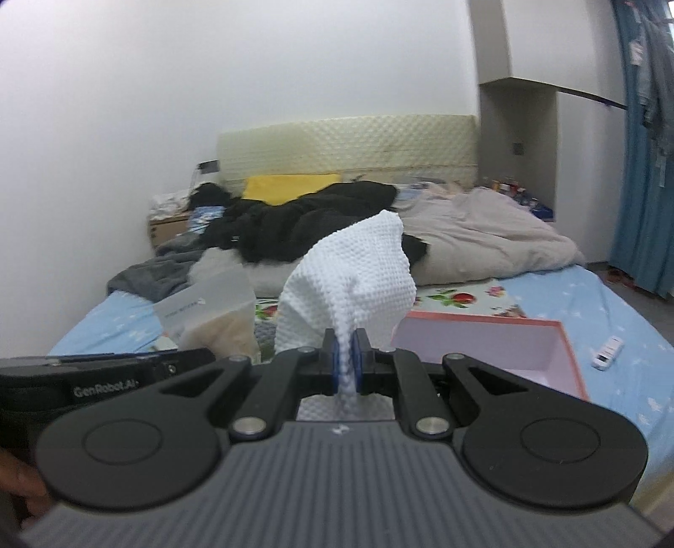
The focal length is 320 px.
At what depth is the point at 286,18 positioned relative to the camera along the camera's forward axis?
66.81 inches

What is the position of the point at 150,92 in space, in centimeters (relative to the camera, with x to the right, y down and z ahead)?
(-129.7, -115.4, 159.1)

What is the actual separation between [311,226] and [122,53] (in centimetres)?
181.0

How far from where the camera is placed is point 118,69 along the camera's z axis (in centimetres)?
127.7

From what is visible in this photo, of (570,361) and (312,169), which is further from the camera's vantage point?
(312,169)

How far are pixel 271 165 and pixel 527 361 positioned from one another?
1.949 metres

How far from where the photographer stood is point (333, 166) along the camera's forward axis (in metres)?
2.036

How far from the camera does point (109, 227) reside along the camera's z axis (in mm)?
1462

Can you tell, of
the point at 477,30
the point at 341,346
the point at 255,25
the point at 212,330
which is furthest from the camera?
the point at 255,25

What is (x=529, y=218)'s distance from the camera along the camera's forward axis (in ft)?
3.630

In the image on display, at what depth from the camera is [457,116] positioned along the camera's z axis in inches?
73.53

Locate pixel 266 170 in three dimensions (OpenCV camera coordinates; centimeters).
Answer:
(-52.1, -63.4, 204.8)

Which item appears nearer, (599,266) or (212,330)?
(212,330)

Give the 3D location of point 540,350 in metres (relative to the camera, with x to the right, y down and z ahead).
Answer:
(0.361, 0.158, 0.469)

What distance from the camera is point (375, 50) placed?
178.1 cm

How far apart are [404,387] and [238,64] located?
2410 millimetres

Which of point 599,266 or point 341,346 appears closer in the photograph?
point 341,346

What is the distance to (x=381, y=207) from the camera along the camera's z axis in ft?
3.666

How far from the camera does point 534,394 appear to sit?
2.54 inches

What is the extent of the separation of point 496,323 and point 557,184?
1.665 m

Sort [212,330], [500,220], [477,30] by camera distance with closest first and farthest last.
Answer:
1. [212,330]
2. [500,220]
3. [477,30]

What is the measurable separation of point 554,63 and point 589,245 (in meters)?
1.290

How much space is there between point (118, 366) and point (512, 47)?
2.014 metres
